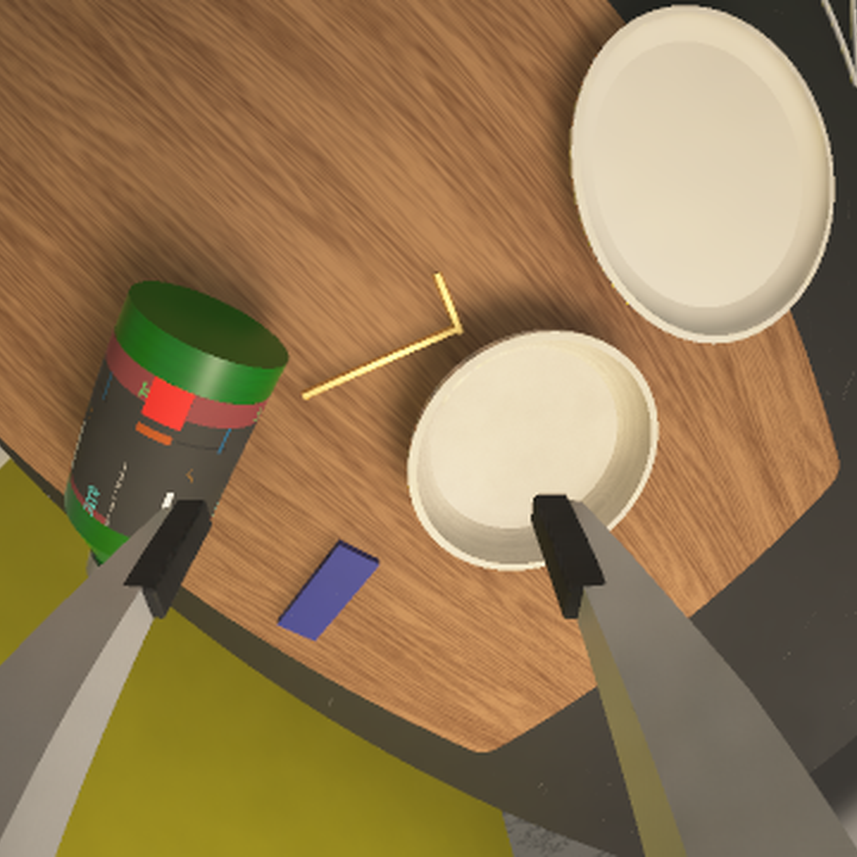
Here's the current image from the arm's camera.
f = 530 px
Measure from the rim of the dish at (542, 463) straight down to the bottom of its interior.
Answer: 2.0 cm.
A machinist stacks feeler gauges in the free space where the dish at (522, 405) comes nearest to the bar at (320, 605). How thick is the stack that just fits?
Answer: 4.0 cm.
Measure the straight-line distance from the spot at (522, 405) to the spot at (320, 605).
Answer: 15.6 cm.
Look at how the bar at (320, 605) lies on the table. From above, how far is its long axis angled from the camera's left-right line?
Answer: 53 degrees.
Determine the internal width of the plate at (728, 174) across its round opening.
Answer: 16.3 cm.
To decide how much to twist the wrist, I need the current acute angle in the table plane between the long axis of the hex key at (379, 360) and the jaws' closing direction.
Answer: 21 degrees.
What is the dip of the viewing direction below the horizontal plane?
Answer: 64 degrees.
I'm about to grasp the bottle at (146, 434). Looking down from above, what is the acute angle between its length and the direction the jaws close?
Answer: 57 degrees.
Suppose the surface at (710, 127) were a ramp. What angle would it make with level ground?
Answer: 0 degrees.
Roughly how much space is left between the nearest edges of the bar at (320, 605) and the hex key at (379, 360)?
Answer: 8.0 cm.
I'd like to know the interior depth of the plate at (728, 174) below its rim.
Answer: 1.2 cm.
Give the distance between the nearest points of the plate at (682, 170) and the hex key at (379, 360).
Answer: 6.5 cm.
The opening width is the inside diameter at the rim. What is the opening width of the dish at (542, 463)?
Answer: 11.9 cm.
